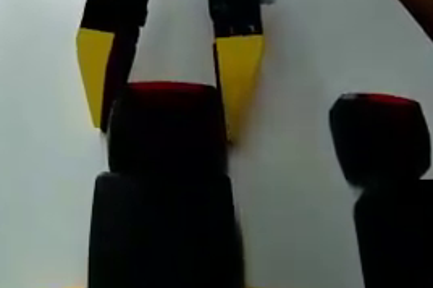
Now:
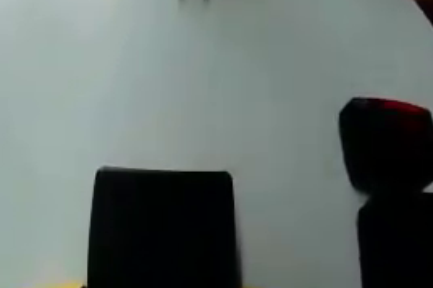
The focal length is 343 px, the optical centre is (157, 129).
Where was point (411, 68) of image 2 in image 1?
[398, 65]
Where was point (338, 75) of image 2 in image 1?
[326, 75]
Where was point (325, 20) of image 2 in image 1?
[310, 24]
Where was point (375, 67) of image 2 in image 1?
[362, 65]
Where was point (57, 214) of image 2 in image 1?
[55, 224]
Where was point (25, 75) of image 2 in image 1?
[19, 92]
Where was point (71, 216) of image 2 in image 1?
[70, 225]
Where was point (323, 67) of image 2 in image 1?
[311, 69]
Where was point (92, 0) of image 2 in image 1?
hidden
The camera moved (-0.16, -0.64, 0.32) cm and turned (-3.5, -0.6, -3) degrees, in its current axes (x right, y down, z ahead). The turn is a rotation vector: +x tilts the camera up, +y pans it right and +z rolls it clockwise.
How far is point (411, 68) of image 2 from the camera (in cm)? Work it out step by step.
In image 1: (398, 65)
Lens distortion: too large to triangulate
Depth by eye ≈ 20.0 cm
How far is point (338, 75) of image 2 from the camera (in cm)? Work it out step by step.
In image 1: (326, 75)
Lens distortion: too large to triangulate
Depth by eye ≈ 19.1 cm
